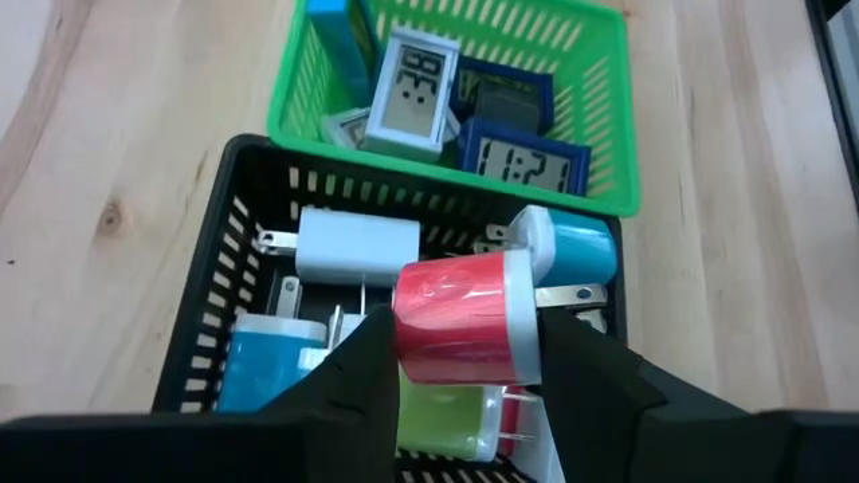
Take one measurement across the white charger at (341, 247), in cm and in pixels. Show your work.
Actual size ≈ 6.2 cm
Edge pixels: (258, 241), (418, 253)
Size in pixels = √((418 − 258)² + (253 − 241)²) = 160 px
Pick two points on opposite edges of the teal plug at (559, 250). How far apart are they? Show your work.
Actual size ≈ 5.1 cm
Edge pixels: (486, 235), (616, 262)
Size in pixels = √((616 − 486)² + (262 − 235)²) = 133 px
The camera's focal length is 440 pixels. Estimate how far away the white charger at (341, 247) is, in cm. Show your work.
Distance = focal length × actual size / size in pixels = 440 × 6.2 / 160 = 17.1 cm
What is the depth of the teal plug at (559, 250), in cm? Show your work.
Distance = focal length × actual size / size in pixels = 440 × 5.1 / 133 = 16.9 cm
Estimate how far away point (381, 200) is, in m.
0.17
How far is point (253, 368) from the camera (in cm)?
14.7
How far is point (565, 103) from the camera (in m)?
0.24
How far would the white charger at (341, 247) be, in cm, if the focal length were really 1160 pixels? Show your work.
Distance = focal length × actual size / size in pixels = 1160 × 6.2 / 160 = 45.0 cm
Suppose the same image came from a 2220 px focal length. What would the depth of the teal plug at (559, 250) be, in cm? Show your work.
Distance = focal length × actual size / size in pixels = 2220 × 5.1 / 133 = 85.1 cm
